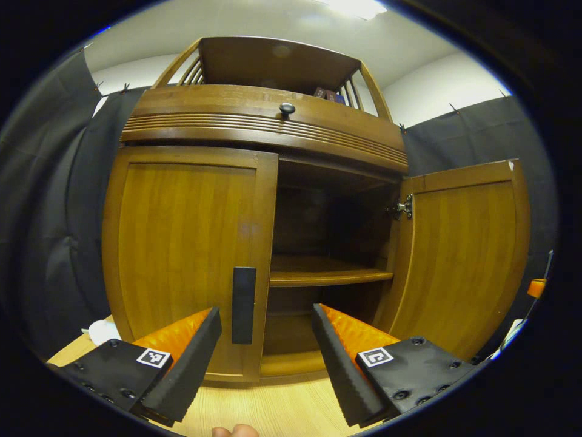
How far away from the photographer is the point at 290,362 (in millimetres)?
362

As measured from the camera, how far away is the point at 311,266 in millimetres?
445

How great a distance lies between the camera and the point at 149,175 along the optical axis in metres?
0.232

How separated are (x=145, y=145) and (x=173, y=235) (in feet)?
0.597

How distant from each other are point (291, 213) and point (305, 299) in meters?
0.375

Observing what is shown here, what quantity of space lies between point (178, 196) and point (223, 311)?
21.7 cm

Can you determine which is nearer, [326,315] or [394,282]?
[326,315]

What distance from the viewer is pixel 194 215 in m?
0.255

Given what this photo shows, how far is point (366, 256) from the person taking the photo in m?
0.476

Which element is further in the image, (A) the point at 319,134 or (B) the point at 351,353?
(A) the point at 319,134

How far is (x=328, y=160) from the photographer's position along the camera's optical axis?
0.323m

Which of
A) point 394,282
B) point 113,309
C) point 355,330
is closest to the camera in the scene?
point 355,330

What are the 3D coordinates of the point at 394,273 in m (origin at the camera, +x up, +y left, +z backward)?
(-0.129, -0.226, -0.357)

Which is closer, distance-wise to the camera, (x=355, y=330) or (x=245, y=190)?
(x=355, y=330)

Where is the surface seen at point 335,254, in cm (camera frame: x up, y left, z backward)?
(-13.7, -15.4, -63.7)

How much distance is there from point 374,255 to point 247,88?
0.497 metres

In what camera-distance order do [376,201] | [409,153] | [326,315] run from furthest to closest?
[409,153] → [376,201] → [326,315]

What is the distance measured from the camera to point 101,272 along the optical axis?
557 millimetres

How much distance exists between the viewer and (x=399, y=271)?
0.344m

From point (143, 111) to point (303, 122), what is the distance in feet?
0.968

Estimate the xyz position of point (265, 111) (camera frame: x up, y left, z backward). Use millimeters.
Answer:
(207, 37, -282)

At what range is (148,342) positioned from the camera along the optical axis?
0.064 m

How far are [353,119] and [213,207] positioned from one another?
32.8cm
